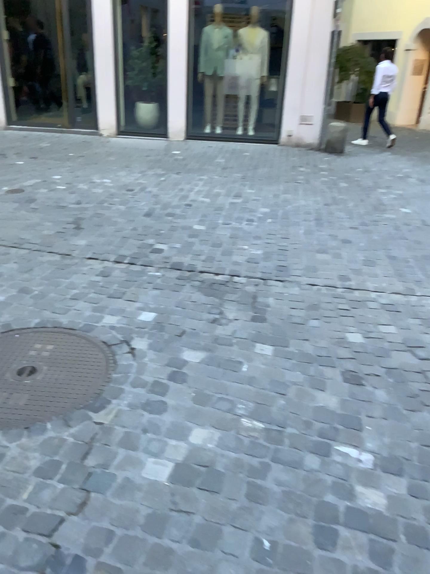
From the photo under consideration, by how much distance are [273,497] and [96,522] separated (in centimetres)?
56

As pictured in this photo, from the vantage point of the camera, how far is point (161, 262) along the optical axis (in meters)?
3.37

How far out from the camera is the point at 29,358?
2.22 m

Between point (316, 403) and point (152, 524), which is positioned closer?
point (152, 524)

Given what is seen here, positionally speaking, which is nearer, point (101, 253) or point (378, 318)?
point (378, 318)

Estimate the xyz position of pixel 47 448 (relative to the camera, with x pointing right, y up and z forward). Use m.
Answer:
(-0.60, -0.60, 1.71)

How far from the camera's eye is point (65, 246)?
3570 millimetres

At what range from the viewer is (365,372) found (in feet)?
7.43

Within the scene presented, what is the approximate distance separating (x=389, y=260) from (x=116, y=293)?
2.07 metres

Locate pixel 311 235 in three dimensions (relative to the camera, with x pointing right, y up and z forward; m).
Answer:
(0.82, 0.38, 4.05)

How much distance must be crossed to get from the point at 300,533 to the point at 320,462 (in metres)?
0.32

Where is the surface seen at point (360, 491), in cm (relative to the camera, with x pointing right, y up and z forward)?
(49, -71, 161)

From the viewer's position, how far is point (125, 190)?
490 cm

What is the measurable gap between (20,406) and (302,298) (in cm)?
174

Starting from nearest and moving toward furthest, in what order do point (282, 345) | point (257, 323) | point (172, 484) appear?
point (172, 484) < point (282, 345) < point (257, 323)

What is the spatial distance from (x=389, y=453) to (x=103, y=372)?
124cm

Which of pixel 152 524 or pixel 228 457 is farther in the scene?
pixel 228 457

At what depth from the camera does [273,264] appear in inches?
136

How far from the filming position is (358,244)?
12.8ft

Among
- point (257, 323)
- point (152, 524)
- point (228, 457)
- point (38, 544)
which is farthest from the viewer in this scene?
point (257, 323)

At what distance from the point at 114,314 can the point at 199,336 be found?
1.70ft

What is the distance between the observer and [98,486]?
5.13 feet

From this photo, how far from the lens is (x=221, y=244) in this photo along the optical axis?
3.75 meters
